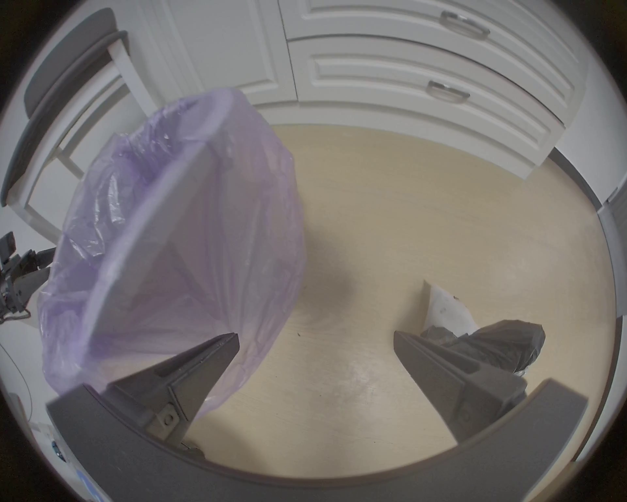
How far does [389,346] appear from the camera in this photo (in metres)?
0.212

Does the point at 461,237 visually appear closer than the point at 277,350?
No

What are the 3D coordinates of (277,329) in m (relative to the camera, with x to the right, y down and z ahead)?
(-0.055, 0.118, 0.242)

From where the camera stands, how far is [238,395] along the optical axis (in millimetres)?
202

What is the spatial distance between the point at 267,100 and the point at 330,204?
1.400ft

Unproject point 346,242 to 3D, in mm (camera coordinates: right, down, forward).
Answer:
(57, -15, 288)

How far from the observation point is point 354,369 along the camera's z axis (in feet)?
0.677

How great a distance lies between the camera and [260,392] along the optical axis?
0.668 ft

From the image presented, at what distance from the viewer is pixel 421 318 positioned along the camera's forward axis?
0.220 m

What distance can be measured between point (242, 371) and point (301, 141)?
21.66 inches

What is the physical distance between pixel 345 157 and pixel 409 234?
0.243 meters

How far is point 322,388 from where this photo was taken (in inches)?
7.88

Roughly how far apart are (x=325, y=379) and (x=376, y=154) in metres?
0.480

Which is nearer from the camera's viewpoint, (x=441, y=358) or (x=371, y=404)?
(x=441, y=358)

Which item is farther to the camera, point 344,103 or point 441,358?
point 344,103

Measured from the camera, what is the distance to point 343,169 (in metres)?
0.363

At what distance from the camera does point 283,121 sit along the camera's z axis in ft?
1.581

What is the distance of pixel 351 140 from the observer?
0.411 m

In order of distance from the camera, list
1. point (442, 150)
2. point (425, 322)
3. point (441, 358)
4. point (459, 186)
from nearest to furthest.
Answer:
point (441, 358)
point (425, 322)
point (459, 186)
point (442, 150)

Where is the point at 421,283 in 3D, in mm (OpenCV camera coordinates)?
(174, 51, 241)

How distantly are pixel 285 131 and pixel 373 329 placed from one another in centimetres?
58.1

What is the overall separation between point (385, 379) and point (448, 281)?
0.608ft

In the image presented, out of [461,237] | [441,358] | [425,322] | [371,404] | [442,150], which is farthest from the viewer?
[442,150]
